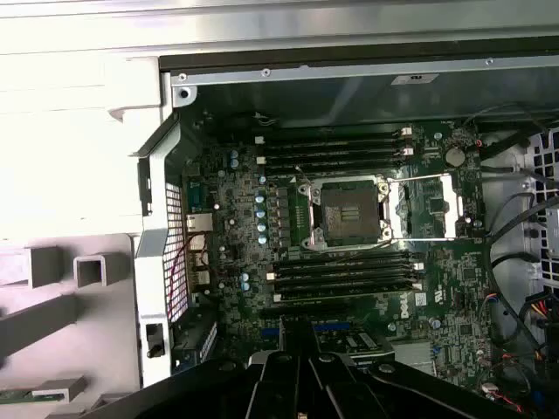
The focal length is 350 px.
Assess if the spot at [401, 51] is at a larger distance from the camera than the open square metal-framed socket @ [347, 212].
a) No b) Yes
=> a
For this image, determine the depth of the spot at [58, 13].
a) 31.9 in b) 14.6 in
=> b
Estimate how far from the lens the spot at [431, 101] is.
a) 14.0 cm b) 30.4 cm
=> b
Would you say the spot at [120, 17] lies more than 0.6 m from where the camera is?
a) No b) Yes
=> a
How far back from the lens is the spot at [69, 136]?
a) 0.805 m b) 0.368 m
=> b
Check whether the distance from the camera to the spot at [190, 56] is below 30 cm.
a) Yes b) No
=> a
